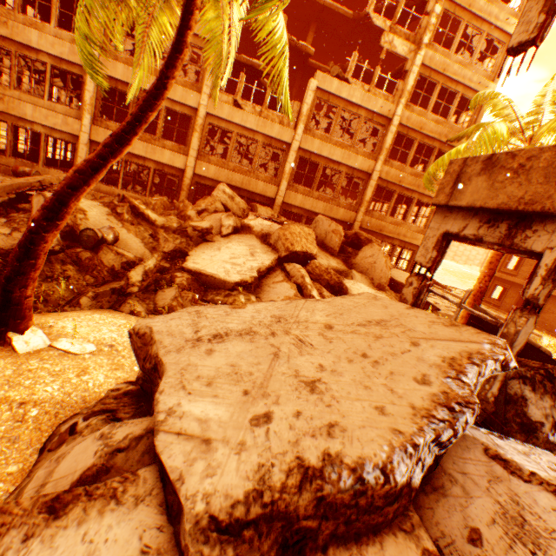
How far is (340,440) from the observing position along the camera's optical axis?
1521 millimetres

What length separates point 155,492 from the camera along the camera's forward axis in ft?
4.77

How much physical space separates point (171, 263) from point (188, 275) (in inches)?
40.0

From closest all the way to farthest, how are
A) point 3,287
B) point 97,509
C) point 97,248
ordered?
point 97,509 → point 3,287 → point 97,248

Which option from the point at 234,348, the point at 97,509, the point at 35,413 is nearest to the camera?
the point at 97,509

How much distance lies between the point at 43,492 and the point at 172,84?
5.01 meters

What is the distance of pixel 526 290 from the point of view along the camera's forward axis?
2.79 meters

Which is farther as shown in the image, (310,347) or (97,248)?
(97,248)

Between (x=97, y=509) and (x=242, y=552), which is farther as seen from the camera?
(x=97, y=509)

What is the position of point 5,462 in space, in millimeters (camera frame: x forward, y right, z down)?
(2432, -2382, 1615)

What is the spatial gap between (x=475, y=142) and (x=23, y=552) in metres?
15.6

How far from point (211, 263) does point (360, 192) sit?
11.4 meters

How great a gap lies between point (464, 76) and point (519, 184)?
17767 millimetres

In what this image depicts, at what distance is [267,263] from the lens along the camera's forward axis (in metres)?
9.41

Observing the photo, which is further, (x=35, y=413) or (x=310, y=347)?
(x=35, y=413)

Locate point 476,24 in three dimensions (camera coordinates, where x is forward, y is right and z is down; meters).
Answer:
(14.81, 10.58, -13.49)

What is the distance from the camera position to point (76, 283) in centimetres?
634

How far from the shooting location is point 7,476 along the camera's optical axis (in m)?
2.33

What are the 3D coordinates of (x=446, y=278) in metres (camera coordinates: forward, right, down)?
(38.97, 23.69, 0.06)

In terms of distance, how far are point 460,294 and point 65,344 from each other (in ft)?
113

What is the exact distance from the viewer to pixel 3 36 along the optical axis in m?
12.0

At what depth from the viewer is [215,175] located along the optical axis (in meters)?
14.9

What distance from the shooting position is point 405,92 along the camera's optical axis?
15.1 meters
